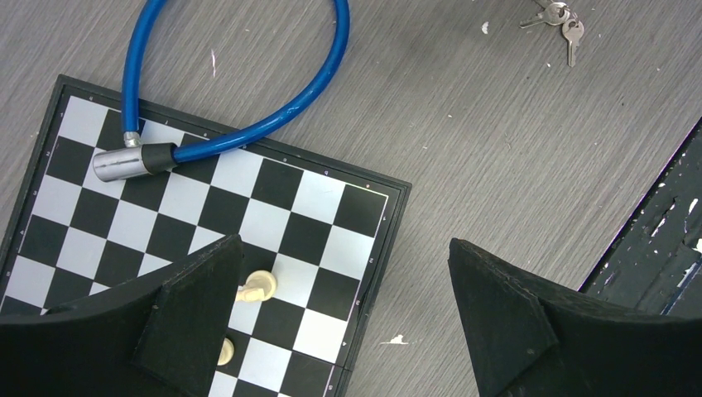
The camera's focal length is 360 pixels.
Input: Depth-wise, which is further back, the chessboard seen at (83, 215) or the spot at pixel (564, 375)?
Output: The more distant is the chessboard seen at (83, 215).
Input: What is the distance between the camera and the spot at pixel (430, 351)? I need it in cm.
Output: Estimated at 30.4cm.
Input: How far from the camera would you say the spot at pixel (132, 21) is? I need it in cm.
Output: Depth: 32.5cm.
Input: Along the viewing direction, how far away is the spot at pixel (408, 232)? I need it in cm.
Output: Maybe 30.7cm.
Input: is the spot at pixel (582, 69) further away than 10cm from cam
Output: Yep.
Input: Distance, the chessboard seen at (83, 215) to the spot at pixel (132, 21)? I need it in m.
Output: Roughly 0.180m in a straight line.
